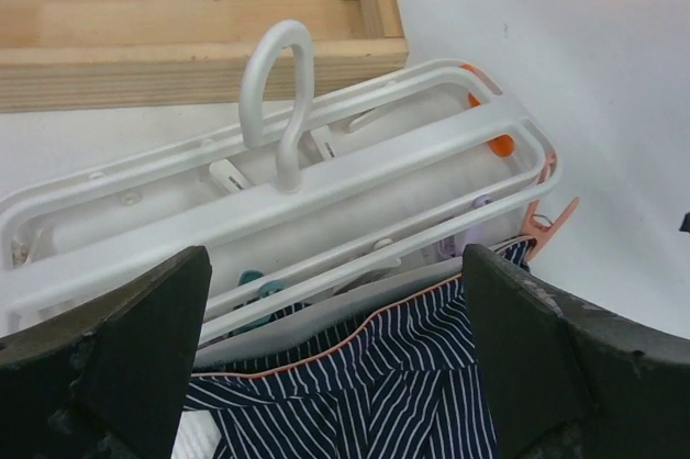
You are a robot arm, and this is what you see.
Which side of the image centre has room free of the wooden tray at <28, 20>, left or right?
=> right
To close up the packing gap between the gripper and the pink clip at <536, 228>, which direction should the pink clip at <536, 228> be pushed, as seen from the camera, left or right?
=> left
Swiping the pink clip at <536, 228> away from the gripper: right or left, from the camera's view?
=> right
